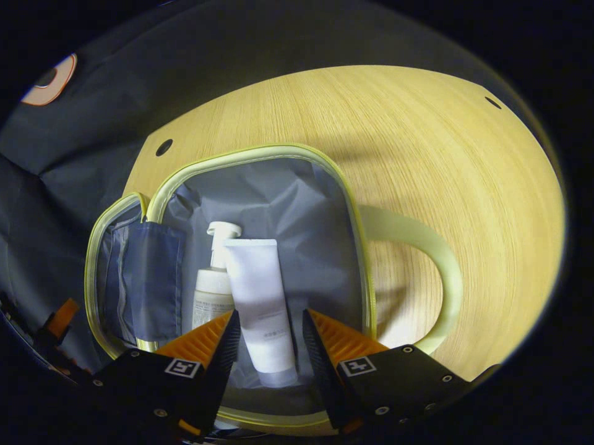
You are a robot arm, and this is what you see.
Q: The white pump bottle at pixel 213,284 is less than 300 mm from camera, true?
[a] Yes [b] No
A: a
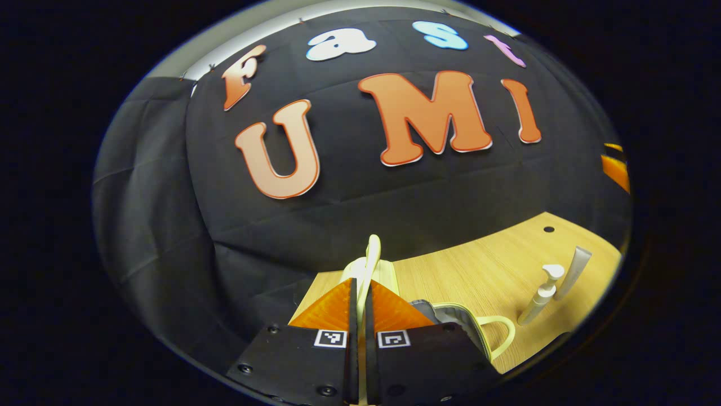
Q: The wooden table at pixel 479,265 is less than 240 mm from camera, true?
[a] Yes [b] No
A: b
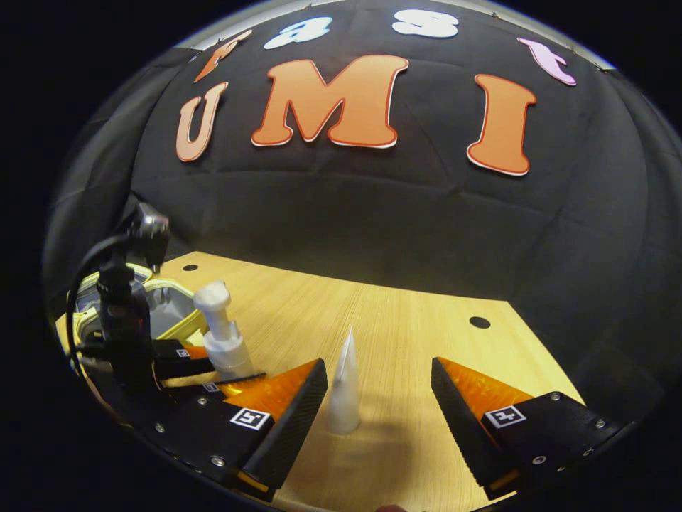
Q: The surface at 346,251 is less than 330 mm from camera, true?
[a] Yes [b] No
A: b
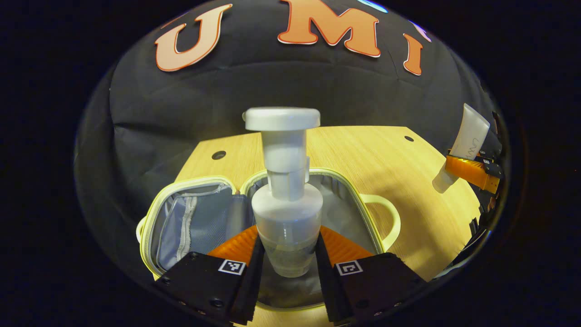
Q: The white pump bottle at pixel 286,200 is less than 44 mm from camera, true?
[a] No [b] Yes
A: a
